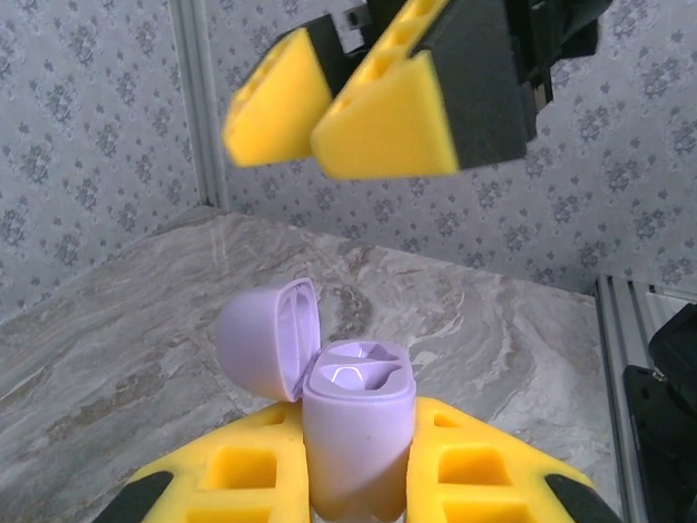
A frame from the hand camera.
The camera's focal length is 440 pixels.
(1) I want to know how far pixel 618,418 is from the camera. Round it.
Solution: 46 cm
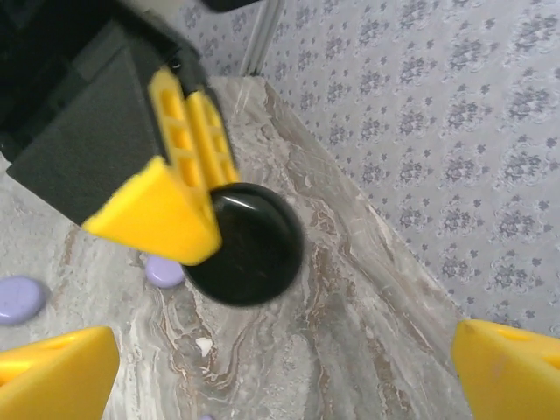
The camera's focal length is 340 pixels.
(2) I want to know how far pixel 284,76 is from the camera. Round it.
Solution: 82 cm
